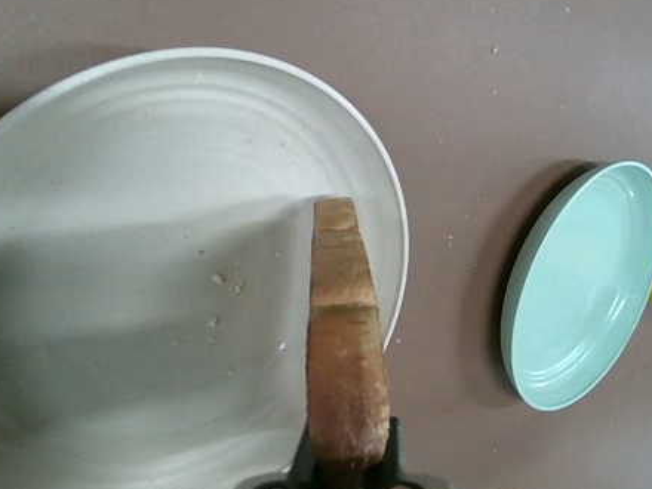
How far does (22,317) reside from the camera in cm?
21.1

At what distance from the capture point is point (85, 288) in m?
0.221

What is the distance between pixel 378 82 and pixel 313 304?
0.164 meters

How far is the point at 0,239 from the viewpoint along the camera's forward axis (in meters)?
0.196

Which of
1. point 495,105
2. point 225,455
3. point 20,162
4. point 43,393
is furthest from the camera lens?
point 495,105

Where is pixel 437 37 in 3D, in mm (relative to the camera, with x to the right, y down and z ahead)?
(58, -107, 291)

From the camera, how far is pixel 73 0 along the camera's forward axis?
196mm

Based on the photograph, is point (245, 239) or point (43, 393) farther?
point (245, 239)

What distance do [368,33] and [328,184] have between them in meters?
0.073

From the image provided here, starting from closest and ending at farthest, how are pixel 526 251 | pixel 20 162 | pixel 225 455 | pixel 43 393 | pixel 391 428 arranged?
1. pixel 391 428
2. pixel 20 162
3. pixel 43 393
4. pixel 225 455
5. pixel 526 251

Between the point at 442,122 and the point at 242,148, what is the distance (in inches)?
4.88

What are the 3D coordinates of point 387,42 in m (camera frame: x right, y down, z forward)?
(0.030, -0.098, 0.274)

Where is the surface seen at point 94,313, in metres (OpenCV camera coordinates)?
(-0.086, 0.026, 0.226)

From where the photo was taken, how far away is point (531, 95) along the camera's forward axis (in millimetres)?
349

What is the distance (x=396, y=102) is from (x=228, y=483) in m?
0.202

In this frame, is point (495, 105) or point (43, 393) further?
point (495, 105)

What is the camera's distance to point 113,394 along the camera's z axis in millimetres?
241

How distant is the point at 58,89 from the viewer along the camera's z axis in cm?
18.0

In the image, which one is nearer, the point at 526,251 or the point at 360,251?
the point at 360,251

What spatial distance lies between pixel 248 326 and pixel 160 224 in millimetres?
67

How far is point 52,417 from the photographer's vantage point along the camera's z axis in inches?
8.98

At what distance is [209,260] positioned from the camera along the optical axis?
249mm
